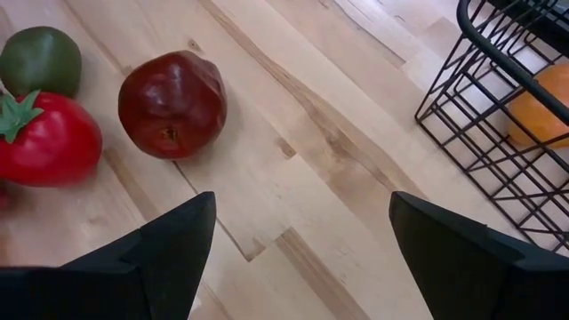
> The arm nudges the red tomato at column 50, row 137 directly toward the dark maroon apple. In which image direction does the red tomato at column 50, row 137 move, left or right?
right
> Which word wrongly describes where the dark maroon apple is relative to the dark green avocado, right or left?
left
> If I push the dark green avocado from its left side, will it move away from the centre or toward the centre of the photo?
toward the centre
